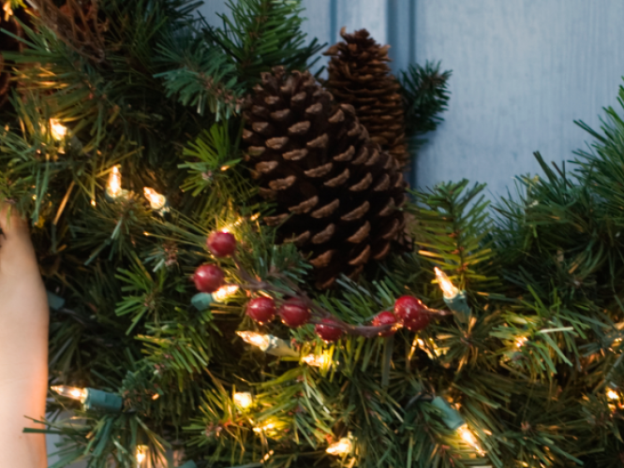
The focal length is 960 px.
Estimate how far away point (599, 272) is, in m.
0.60
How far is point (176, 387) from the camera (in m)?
0.57
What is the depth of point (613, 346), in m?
0.55
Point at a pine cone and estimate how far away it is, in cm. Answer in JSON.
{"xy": [321, 174], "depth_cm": 54.8}
